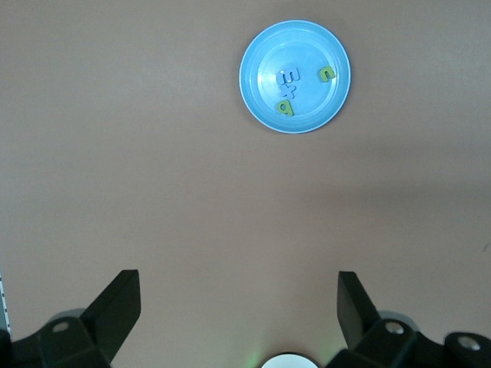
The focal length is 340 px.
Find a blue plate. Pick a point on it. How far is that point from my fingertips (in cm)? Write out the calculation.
Where the fingertips would meet: pixel (238, 290), depth ≈ 16.4 cm
Blue plate: pixel (265, 111), depth ≈ 63.4 cm
Forward = object depth − fingertip depth = 63.4 − 16.4 = 47.0 cm
Right of the fingertips ≈ 2.2 cm
Down from the fingertips ≈ -16.0 cm
Straight-line distance = √(forward² + right² + down²) = √(47.0² + 2.2² + (-16.0)²) = 49.7 cm
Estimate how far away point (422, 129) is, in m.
0.625
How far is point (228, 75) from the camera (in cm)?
64.0
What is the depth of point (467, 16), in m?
0.586
